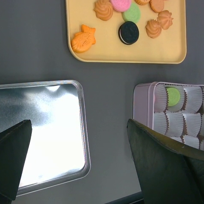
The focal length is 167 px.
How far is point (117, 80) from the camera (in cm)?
35.1
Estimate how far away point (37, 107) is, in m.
0.291
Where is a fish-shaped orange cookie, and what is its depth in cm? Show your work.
Pixel: (83, 38)
Endpoints: (75, 35), (93, 44)
Size in the image = sqrt((93 - 75)^2 + (44 - 35)^2) = 20 px
Actual size: about 3.8 cm
Distance from the camera = focal length * actual size / size in the image = 167 * 3.8 / 20 = 31.7 cm
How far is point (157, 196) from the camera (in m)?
0.091
